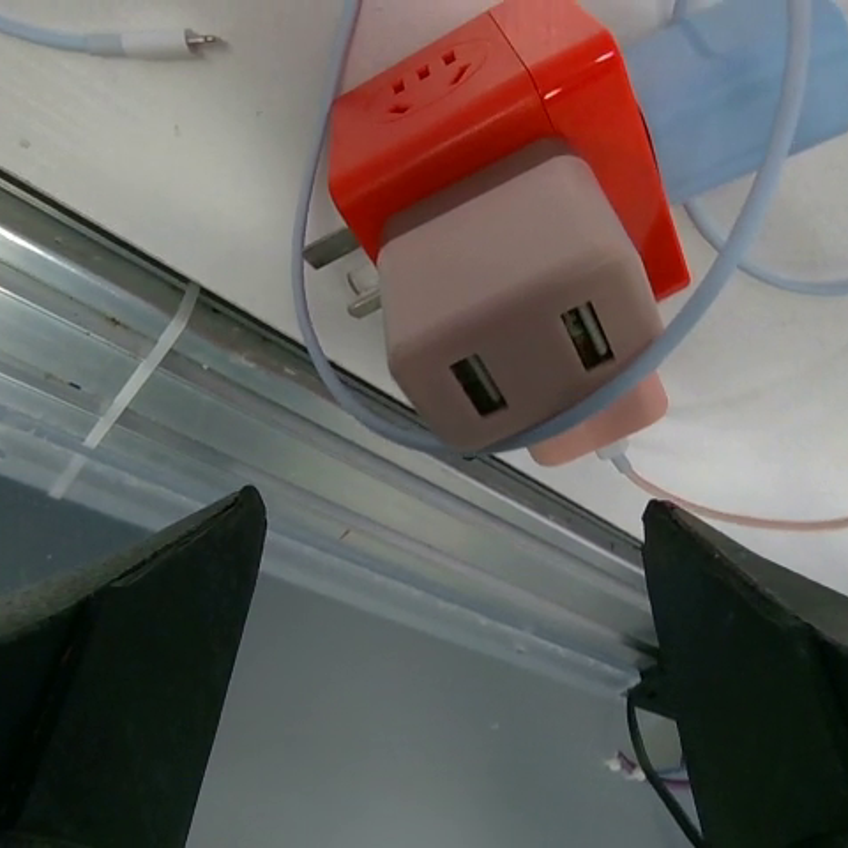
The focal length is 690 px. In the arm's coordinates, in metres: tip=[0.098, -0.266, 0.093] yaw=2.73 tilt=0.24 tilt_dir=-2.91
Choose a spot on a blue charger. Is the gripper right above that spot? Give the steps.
Blue charger: pixel (707, 71)
Spot straight below the gripper: (410, 299)
Gap right in the image ≈ 0.059 m
Gap up in the image ≈ 0.075 m
Image right, in the arm's axes = (cos(yaw), sin(yaw)) = (cos(2.73), sin(2.73)) = (-0.916, 0.400)
Image up, in the arm's axes = (-sin(yaw), cos(yaw)) = (-0.400, -0.916)
Move = gap right × image right + gap up × image up = 0.059 × (-0.916, 0.400) + 0.075 × (-0.400, -0.916) = (-0.084, -0.045) m
Goal = tip + move = (0.098, -0.266) + (-0.084, -0.045) = (0.014, -0.311) m
Length of the move = √((-0.084)² + (-0.045)²) = 0.095 m
Lined up (within 0.02 m)? 0.095 ≥ 0.02, so no
